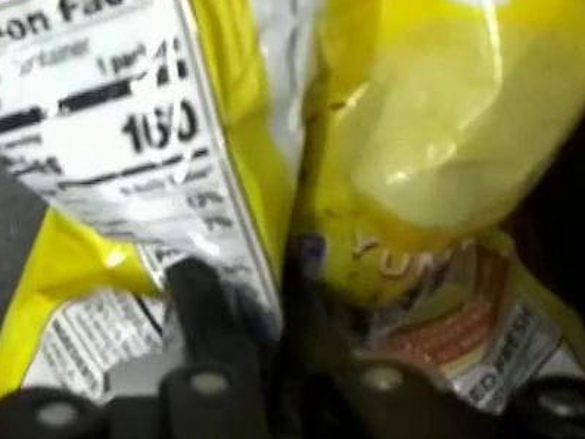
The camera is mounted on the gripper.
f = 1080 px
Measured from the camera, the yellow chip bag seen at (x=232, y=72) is 5.7 inches away.
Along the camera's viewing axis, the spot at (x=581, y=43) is 5.9 inches out.
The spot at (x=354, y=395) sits 4.9 inches from the camera.
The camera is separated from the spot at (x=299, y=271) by 6.3 inches.
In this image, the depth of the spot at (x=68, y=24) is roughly 5.6 inches.
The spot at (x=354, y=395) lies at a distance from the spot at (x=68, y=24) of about 2.4 inches.
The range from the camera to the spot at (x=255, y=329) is 6.0 inches.
